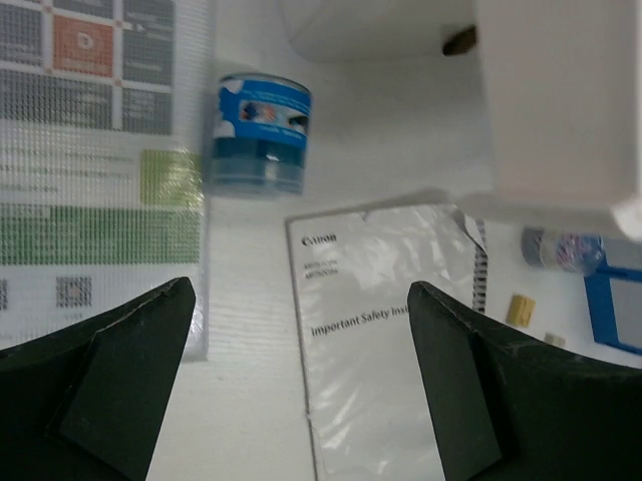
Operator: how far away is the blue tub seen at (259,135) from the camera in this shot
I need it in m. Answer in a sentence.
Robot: From the viewpoint of this photo, the blue tub seen at (259,135) is 0.242 m away.
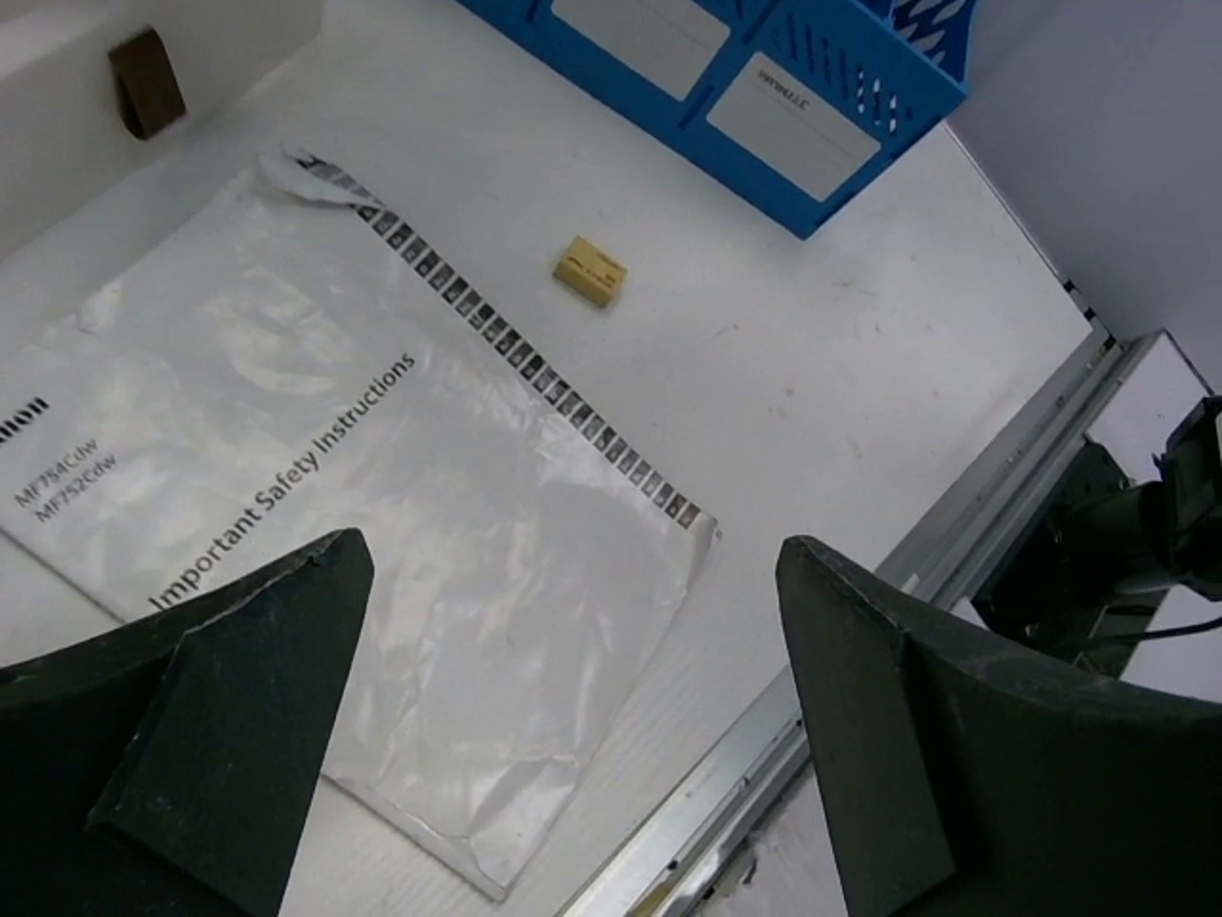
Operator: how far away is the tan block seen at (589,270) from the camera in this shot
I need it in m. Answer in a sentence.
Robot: From the viewpoint of this photo, the tan block seen at (589,270) is 0.380 m away.
